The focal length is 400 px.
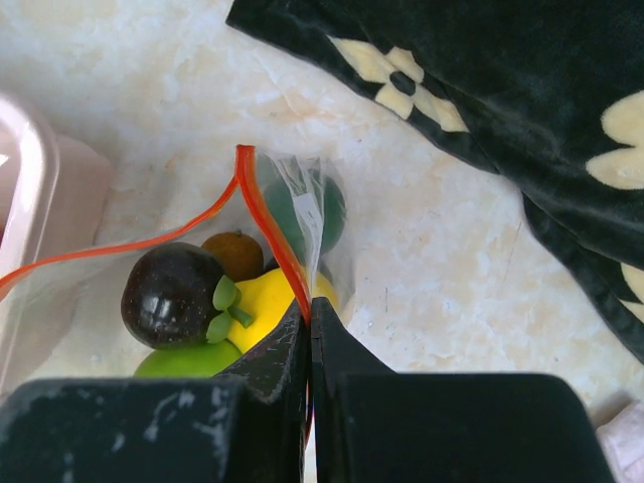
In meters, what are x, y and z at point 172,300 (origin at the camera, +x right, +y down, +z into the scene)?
(-0.084, 0.031, 0.223)

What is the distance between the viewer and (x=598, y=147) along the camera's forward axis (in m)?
0.280

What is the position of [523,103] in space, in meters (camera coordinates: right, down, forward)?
(0.152, -0.107, 0.294)

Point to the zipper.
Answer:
(267, 226)

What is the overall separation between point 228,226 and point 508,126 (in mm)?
259

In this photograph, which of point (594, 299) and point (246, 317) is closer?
point (246, 317)

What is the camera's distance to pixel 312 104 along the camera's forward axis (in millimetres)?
379

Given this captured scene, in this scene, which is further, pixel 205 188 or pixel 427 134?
pixel 427 134

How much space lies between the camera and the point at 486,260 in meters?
0.408

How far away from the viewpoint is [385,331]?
0.392m

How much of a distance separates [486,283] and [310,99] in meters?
0.258

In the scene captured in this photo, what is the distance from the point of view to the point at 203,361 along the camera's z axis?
0.773 ft

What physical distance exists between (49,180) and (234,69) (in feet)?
0.735

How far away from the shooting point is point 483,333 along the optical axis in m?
0.408

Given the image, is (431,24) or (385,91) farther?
(385,91)

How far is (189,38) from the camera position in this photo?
0.361m

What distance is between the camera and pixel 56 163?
0.668 feet

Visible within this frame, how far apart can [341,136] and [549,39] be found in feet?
0.610
